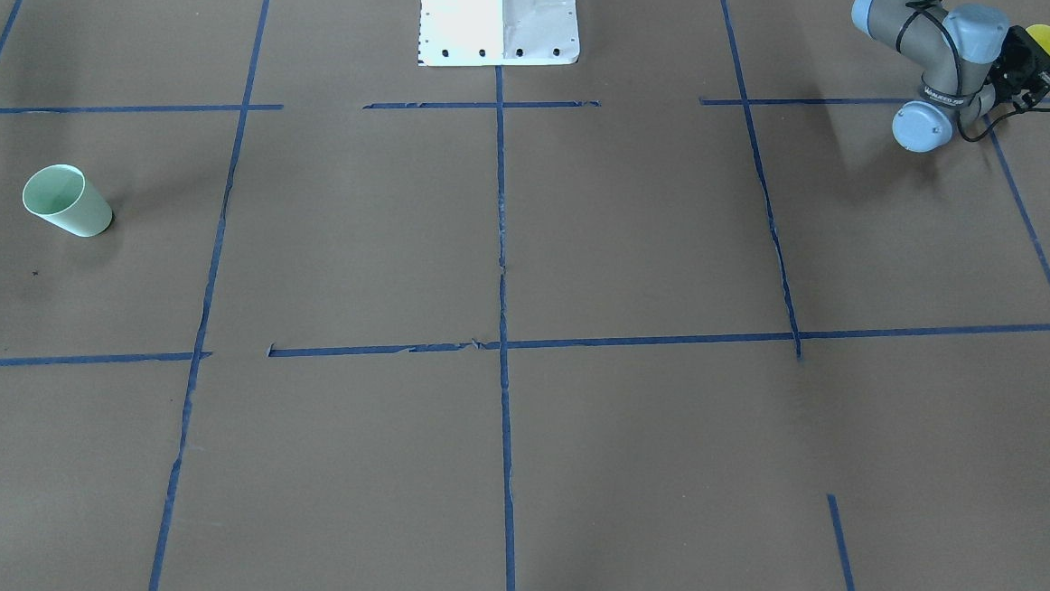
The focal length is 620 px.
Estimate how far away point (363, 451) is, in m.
0.773
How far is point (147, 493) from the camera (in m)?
0.740
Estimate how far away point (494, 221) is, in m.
0.915
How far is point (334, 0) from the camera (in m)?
1.070
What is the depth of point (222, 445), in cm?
76.2
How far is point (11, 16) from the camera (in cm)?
101.9
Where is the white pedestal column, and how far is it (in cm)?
(485, 4), 100.1 cm
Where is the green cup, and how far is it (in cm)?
(61, 194), 85.2 cm
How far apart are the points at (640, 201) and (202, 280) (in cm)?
62.5
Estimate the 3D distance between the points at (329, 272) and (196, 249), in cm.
19.1
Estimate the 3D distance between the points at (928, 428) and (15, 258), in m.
1.242
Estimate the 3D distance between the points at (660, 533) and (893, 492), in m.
0.300
